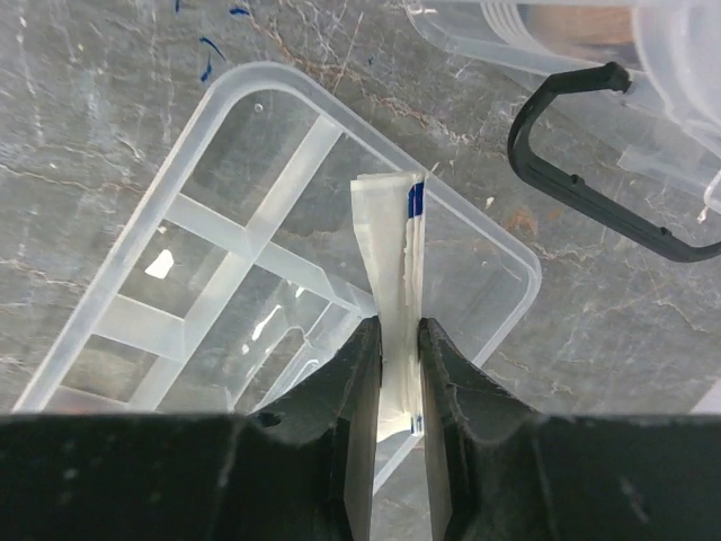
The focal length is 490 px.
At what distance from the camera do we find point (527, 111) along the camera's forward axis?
0.117m

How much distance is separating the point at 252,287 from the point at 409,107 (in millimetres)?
94

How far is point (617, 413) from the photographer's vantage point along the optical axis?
327 mm

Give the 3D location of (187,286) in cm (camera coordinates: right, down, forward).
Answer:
(-6.6, 0.6, 19.3)

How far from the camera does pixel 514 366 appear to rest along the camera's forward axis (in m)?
0.269

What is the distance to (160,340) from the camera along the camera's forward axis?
20.0 cm

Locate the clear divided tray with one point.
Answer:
(211, 225)

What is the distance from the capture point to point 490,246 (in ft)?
0.740

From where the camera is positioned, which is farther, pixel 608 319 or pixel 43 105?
pixel 608 319

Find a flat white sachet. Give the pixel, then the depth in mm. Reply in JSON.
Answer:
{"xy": [391, 249], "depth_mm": 137}

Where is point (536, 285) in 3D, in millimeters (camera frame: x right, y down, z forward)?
(91, 8, 243)

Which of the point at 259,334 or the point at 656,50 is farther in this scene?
the point at 259,334

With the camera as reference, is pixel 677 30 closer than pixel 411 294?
Yes

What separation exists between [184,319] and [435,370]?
13.1cm

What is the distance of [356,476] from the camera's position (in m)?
0.075

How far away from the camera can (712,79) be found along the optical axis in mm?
69

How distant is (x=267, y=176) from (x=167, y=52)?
0.049m

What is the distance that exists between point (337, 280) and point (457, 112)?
0.085 m

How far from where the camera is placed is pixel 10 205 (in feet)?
0.538
